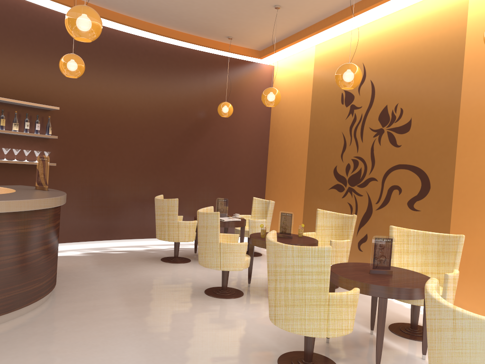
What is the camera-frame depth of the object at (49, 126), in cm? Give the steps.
Edge pixels: (50, 116), (48, 135)
True size across the line of sight ~ 29.6 cm
Size in the image = sqrt((50 - 48)**2 + (135 - 116)**2) = 19 px
Focal length ~ 420 px
Depth = focal length * true size / size in the image = 420 * 29.6 / 19 = 654.3 cm
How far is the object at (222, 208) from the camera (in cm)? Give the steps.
Edge pixels: (221, 198), (221, 216)
True size across the line of sight ~ 31.5 cm
Size in the image = 216 - 198 = 18 px
Depth = focal length * true size / size in the image = 420 * 31.5 / 18 = 735.0 cm
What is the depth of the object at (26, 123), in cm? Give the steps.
Edge pixels: (27, 113), (26, 133)
True size across the line of sight ~ 28.8 cm
Size in the image = sqrt((27 - 26)**2 + (133 - 113)**2) = 20 px
Depth = focal length * true size / size in the image = 420 * 28.8 / 20 = 604.8 cm
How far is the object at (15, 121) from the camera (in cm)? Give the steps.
Edge pixels: (16, 111), (15, 131)
True size across the line of sight ~ 30.1 cm
Size in the image = sqrt((16 - 15)**2 + (131 - 111)**2) = 20 px
Depth = focal length * true size / size in the image = 420 * 30.1 / 20 = 632.1 cm
